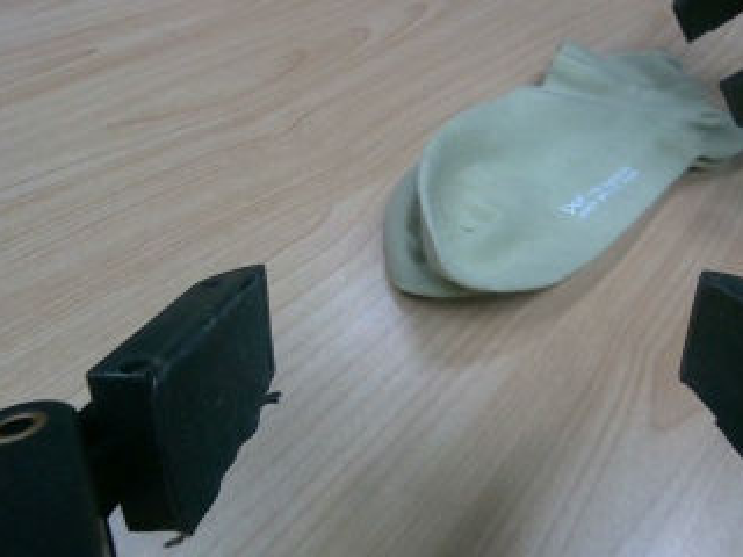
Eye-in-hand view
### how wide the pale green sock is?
It measures about 75 mm.

